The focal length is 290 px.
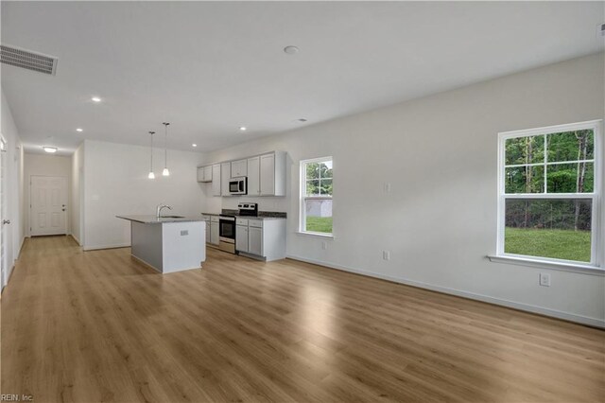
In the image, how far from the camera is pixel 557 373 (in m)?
2.13

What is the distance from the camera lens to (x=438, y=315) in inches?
124

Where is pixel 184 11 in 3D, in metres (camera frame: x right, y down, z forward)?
(-0.89, -1.44, 2.21)

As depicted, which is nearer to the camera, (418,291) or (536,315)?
(536,315)

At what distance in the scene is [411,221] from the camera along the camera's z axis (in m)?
4.19

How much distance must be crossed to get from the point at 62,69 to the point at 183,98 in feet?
4.38

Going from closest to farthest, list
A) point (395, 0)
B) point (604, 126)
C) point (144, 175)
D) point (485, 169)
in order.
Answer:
point (395, 0) < point (604, 126) < point (485, 169) < point (144, 175)

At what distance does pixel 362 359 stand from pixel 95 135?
7.17m

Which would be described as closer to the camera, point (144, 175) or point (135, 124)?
point (135, 124)

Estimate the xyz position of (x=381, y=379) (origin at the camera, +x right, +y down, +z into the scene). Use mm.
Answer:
(552, 1246, 2035)

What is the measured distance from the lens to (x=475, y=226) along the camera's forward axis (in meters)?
3.60

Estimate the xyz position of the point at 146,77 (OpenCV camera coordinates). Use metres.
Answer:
(-1.82, -1.45, 3.38)

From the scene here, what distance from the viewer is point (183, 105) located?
14.5 feet

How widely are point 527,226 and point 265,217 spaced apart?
4.81m

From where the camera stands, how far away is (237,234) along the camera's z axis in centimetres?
659

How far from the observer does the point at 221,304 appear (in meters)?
3.48

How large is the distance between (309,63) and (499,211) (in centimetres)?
279

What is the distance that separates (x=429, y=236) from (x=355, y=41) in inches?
105

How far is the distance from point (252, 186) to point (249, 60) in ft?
12.8

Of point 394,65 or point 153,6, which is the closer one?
point 153,6

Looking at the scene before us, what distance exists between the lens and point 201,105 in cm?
443

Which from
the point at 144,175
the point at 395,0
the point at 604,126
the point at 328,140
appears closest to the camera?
the point at 395,0

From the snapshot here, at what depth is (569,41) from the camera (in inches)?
104
